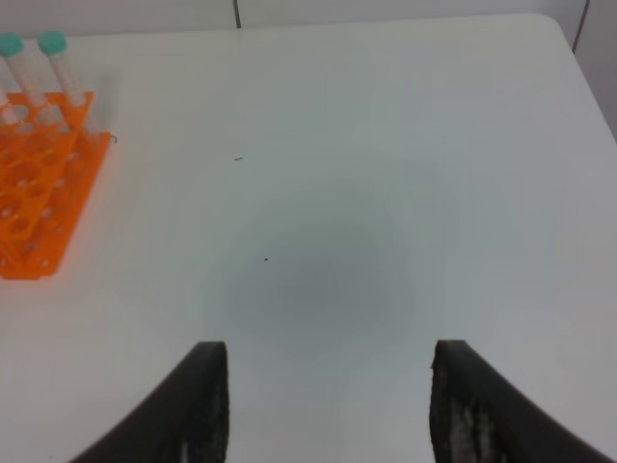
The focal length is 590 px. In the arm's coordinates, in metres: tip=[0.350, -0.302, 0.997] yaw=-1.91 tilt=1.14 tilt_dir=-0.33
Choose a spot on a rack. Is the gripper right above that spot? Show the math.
Rack: at (39, 202)
Going straight down, the gripper lands: below the image
Error right in the image ≈ -0.201 m
Error up in the image ≈ 0.262 m
Image right, in the arm's axes = (cos(yaw), sin(yaw)) = (cos(-1.91), sin(-1.91)) = (-0.333, -0.943)
Image up, in the arm's axes = (-sin(yaw), cos(yaw)) = (0.943, -0.333)
Move = error right × image right + error up × image up = -0.201 × (-0.333, -0.943) + 0.262 × (0.943, -0.333) = (0.314, 0.102) m
Goal = tip + move = (0.350, -0.302) + (0.314, 0.102) = (0.664, -0.200) m
Length of the move = √(0.314² + 0.102²) = 0.330 m
Lined up (within 0.02 m)? 0.330 ≥ 0.02, so no
